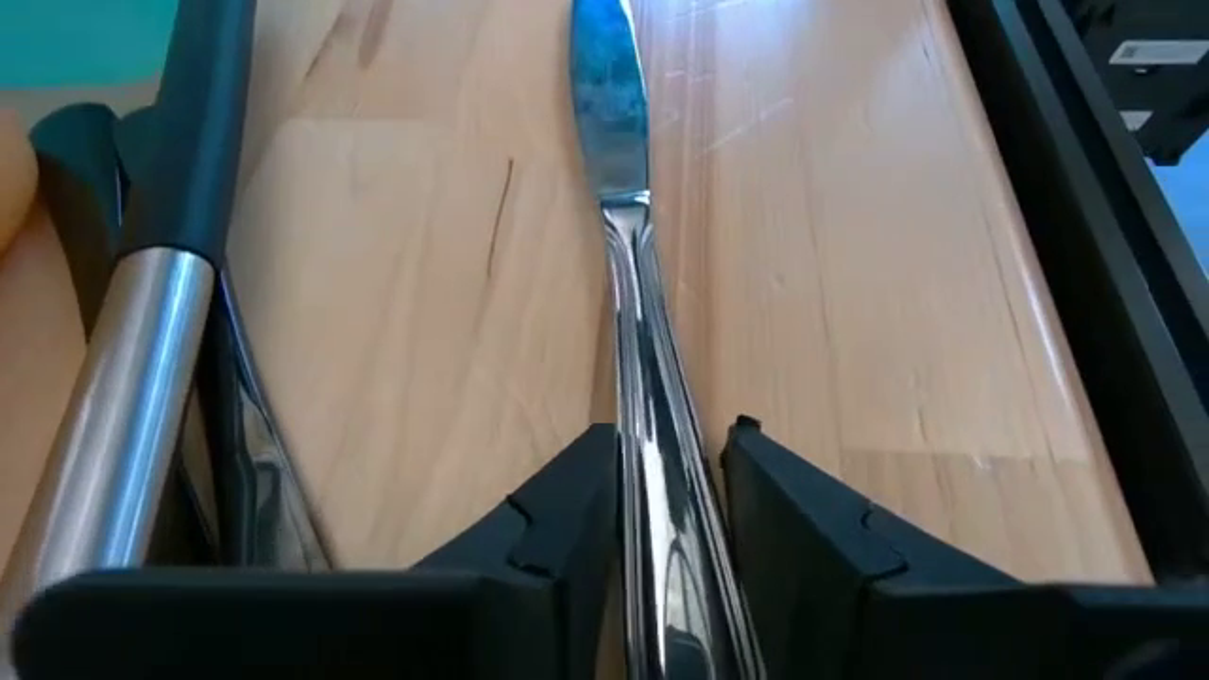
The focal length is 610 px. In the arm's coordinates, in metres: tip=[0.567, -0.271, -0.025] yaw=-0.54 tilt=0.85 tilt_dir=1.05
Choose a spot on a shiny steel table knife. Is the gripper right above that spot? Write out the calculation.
Shiny steel table knife: pixel (633, 323)
Where the gripper would land: (666, 452)
Offset right in the picture ≈ -0.006 m
Offset up in the picture ≈ 0.021 m
Picture right, in the arm's axes = (cos(yaw), sin(yaw)) = (cos(-0.54), sin(-0.54)) = (0.858, -0.514)
Picture up, in the arm's axes = (-sin(yaw), cos(yaw)) = (0.514, 0.858)
Move = offset right · picture right + offset up · picture up = -0.006 · (0.858, -0.514) + 0.021 · (0.514, 0.858) = (0.006, 0.021) m
Target = tip + move = (0.567, -0.271) + (0.006, 0.021) = (0.573, -0.250) m
Length of the move = √(0.006² + 0.021²) = 0.022 m
Lined up (within 0.02 m)? 0.022 ≥ 0.02, so no
